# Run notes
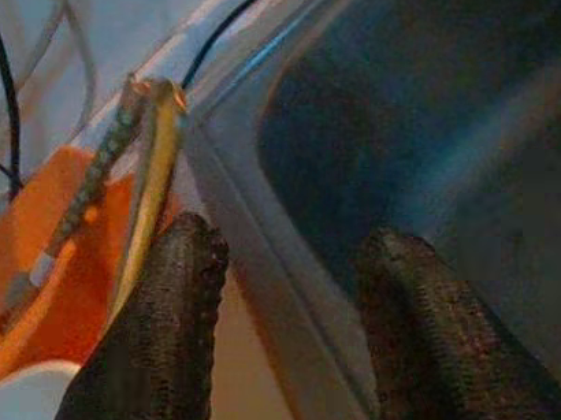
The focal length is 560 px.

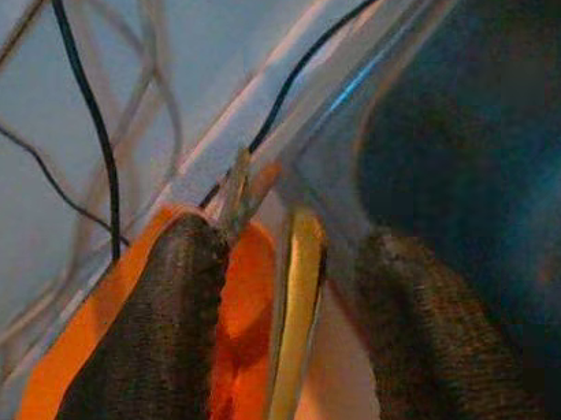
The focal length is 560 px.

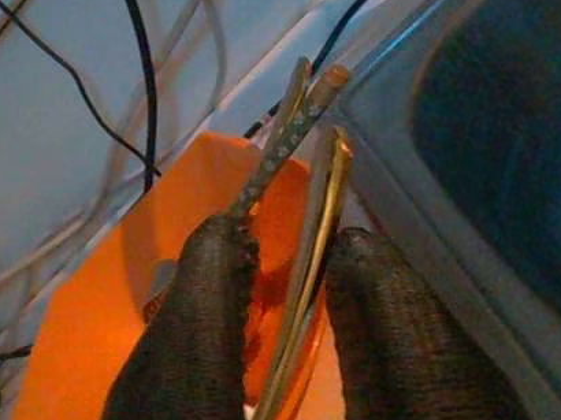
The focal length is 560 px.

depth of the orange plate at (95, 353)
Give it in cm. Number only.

32.9

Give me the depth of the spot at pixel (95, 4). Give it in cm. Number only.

39.0

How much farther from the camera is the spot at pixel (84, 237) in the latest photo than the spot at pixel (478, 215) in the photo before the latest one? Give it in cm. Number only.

8.3

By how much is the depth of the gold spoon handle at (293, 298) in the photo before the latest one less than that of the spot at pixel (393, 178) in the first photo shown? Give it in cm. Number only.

31.3

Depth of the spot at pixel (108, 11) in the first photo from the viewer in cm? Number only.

41.8

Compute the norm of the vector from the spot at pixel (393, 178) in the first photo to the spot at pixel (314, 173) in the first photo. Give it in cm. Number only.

7.8

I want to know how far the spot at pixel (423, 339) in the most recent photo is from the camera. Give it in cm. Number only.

6.8

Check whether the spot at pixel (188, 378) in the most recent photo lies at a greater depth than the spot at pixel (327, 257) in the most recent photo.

No.

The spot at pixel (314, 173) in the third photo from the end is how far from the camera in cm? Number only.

37.0

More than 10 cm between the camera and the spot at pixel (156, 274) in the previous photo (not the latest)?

No.

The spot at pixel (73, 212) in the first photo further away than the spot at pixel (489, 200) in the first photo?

No.

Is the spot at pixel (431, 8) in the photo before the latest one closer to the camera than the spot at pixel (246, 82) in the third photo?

Yes.

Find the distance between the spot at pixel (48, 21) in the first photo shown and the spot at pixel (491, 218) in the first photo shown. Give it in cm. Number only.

35.8

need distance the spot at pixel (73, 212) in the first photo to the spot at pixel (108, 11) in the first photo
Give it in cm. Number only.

23.2

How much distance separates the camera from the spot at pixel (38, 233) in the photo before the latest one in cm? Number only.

45.6

